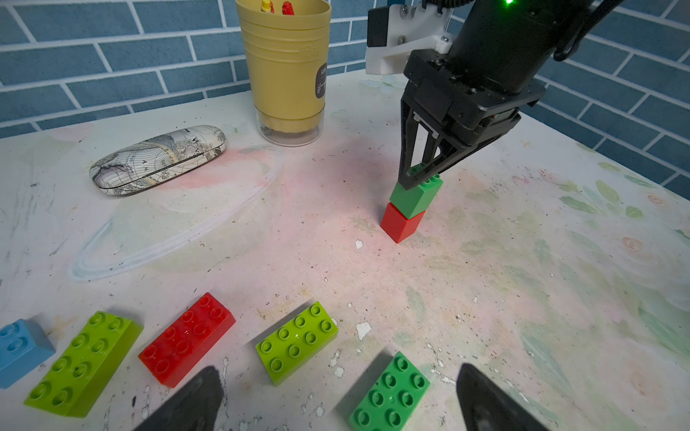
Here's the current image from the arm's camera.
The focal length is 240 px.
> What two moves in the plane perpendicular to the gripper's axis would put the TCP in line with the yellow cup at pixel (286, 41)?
Left: 0.060 m, up: 0.145 m.
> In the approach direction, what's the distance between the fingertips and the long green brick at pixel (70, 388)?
0.044 m.
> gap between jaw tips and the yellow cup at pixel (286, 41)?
0.321 m.
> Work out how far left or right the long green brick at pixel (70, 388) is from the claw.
Left: 0.192 m.
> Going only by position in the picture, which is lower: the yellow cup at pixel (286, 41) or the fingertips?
The fingertips.
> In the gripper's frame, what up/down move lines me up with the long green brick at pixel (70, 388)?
Down: 0.084 m.
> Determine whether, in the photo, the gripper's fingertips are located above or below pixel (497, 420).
Above.
